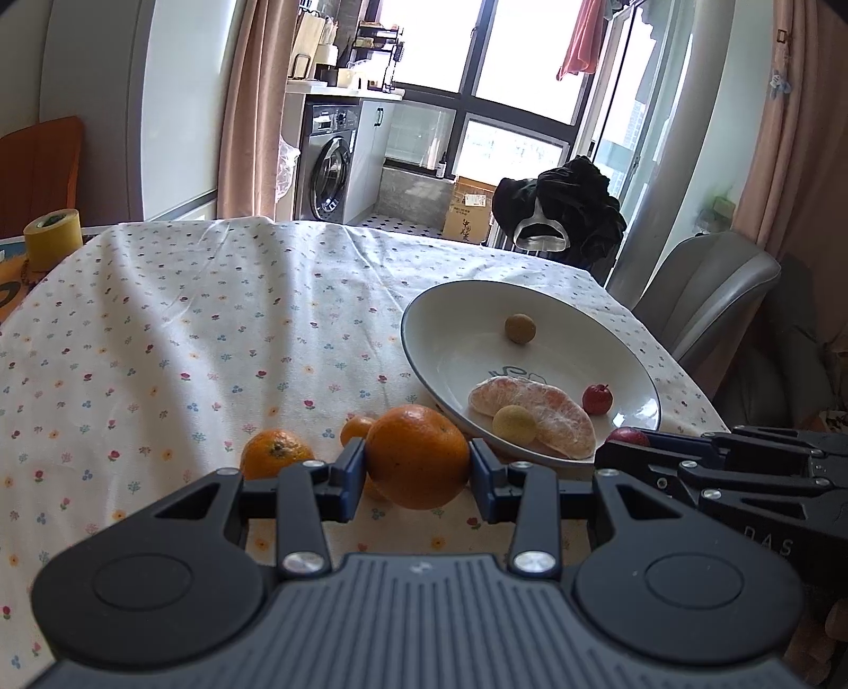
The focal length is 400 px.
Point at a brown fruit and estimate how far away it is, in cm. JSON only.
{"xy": [520, 329], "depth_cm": 33.9}
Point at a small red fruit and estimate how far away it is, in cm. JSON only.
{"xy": [598, 399], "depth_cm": 28.1}
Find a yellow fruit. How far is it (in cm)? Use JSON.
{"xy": [514, 424], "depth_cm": 23.2}
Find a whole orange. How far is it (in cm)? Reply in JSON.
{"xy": [417, 456], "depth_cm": 12.6}
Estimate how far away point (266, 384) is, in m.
0.251
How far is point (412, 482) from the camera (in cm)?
12.5
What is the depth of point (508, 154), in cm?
254.3
